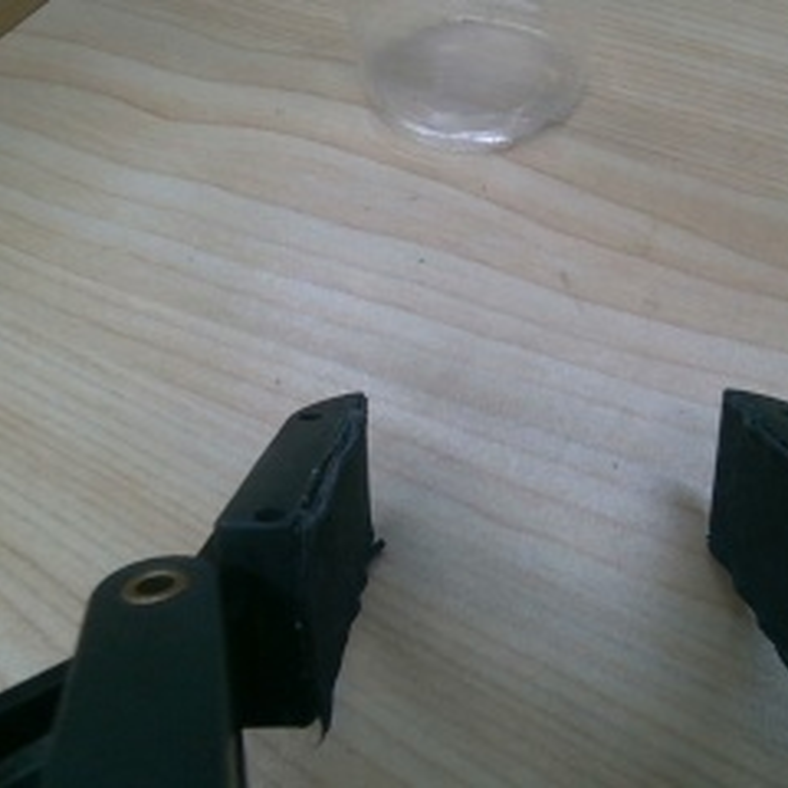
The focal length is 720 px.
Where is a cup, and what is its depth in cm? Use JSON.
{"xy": [471, 60], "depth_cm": 16.4}
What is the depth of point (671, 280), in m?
0.134
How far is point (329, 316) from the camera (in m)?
0.130
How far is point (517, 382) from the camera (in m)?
0.123
